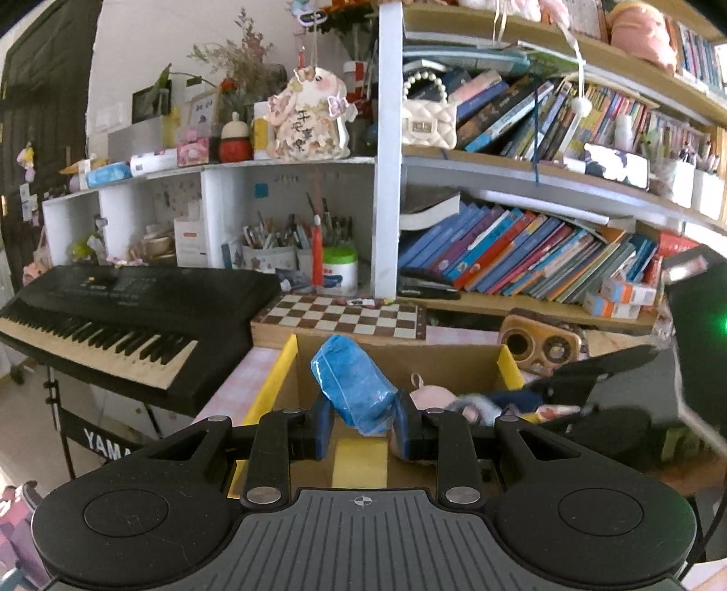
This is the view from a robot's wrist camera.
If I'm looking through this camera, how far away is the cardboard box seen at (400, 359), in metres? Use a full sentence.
The camera is 0.366 m from the cardboard box seen at (400, 359).
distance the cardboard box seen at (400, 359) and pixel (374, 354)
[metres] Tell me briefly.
I get 0.029 m.
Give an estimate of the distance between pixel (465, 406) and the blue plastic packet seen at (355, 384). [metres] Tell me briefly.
Looks like 0.098 m.
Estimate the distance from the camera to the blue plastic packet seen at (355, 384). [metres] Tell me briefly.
0.131 m.
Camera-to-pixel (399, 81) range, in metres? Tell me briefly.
Looks like 0.476 m.
